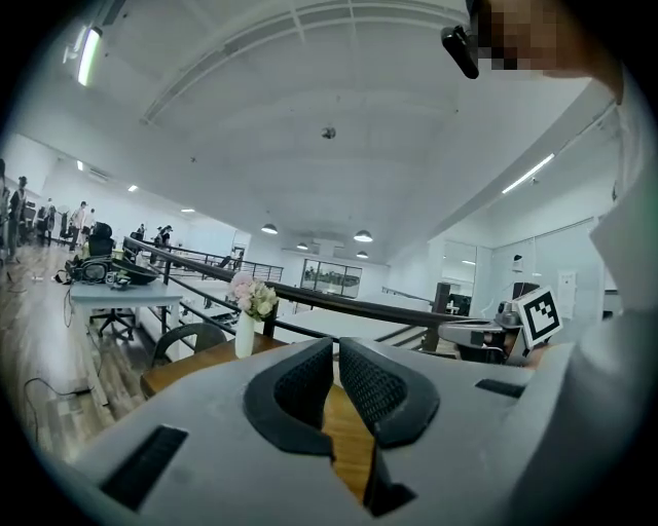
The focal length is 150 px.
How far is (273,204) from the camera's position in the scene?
196.59 inches

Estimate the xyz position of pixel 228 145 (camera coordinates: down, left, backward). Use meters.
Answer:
(-2.525, 2.234, -2.509)

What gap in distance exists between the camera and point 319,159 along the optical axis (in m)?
2.933

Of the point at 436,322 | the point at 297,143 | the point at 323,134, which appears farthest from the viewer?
the point at 297,143

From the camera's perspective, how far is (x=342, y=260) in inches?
280.12

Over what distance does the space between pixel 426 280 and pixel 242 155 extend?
4978 mm

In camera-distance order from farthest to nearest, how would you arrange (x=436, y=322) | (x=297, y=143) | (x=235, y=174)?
(x=235, y=174), (x=297, y=143), (x=436, y=322)

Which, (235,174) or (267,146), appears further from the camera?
(235,174)

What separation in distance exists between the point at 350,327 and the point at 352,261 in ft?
16.540

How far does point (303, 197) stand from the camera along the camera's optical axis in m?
4.464

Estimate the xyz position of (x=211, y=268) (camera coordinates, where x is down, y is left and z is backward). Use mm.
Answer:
(48, 919, -1006)

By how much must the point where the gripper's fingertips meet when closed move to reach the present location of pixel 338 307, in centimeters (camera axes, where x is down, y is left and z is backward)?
(18.2, -2.4, -67.9)

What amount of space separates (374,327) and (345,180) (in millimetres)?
3218

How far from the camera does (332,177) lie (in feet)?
11.298

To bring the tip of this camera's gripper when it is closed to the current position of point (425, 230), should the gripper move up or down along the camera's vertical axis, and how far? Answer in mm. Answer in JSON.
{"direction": "up", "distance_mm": 662}

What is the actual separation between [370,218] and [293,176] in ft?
8.906

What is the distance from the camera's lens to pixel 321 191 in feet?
13.313

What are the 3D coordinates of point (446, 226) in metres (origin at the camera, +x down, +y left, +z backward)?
(-0.568, -1.798, -2.109)

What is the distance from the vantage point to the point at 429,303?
2.045 metres

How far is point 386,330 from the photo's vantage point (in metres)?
2.096

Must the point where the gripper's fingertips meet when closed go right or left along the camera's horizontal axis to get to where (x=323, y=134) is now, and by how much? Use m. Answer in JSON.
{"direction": "left", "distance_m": 0.127}

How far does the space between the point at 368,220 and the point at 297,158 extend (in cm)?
300.5

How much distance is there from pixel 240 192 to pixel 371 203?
3928mm

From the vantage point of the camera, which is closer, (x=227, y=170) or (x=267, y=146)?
(x=267, y=146)

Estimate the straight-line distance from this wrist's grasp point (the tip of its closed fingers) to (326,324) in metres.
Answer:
2.312

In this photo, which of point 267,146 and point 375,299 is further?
point 267,146

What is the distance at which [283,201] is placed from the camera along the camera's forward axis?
4.828 m
